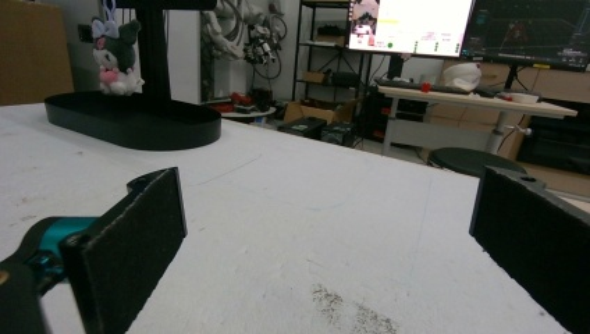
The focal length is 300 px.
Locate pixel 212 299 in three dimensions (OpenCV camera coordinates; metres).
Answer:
(-0.046, 0.074, 0.167)

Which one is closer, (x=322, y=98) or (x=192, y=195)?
(x=192, y=195)

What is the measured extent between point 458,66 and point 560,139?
1123 millimetres

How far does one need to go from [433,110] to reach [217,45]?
200.5 centimetres

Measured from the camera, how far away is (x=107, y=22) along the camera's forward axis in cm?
47.2

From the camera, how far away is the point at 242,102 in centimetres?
296.6

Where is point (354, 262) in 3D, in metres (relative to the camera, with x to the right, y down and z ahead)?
(0.041, 0.066, 0.207)

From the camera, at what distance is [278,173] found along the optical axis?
0.342m

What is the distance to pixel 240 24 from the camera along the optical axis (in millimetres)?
2893

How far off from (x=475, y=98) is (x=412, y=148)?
4.977 ft

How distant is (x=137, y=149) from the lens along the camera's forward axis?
1.222ft

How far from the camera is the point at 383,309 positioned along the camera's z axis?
0.557 ft

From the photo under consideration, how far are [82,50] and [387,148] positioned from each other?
2113mm

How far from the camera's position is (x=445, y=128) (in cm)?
174.4

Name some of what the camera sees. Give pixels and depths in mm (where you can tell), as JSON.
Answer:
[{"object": "plush toy", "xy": [114, 56], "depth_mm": 483}, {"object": "tray", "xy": [131, 118]}]

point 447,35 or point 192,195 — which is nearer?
point 192,195

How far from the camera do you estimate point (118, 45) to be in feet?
1.579

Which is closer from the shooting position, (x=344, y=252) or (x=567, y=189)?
(x=344, y=252)
